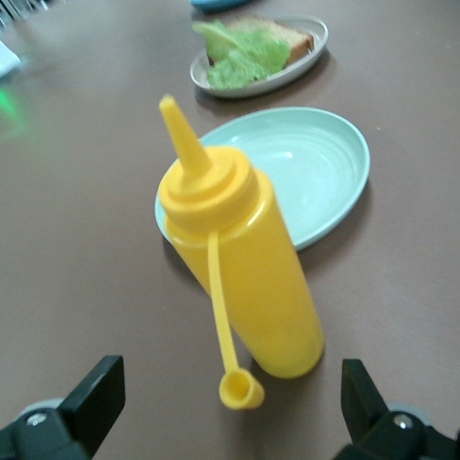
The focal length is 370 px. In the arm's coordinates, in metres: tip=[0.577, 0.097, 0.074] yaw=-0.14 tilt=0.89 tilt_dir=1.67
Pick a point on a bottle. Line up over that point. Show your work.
Bottle: at (241, 260)
Going straight down, the gripper lands at: (280, 416)
Offset right in the picture ≈ 0.017 m, after correcting for the viewing angle (in raw pixels, the point is left of the landing spot)
Offset up in the picture ≈ 0.022 m
Picture right, in the arm's axes = (cos(yaw), sin(yaw)) = (cos(-0.14), sin(-0.14)) = (0.990, -0.140)
Picture up, in the arm's axes = (-sin(yaw), cos(yaw)) = (0.140, 0.990)
Move = offset right * picture right + offset up * picture up = 0.017 * (0.990, -0.140) + 0.022 * (0.140, 0.990) = (0.020, 0.019) m
Target = tip + move = (0.577, 0.097) + (0.020, 0.019) = (0.597, 0.116) m
Length of the move = sqrt(0.020^2 + 0.019^2) = 0.028 m
Already lined up (within 0.02 m)? 0.028 >= 0.02, so no
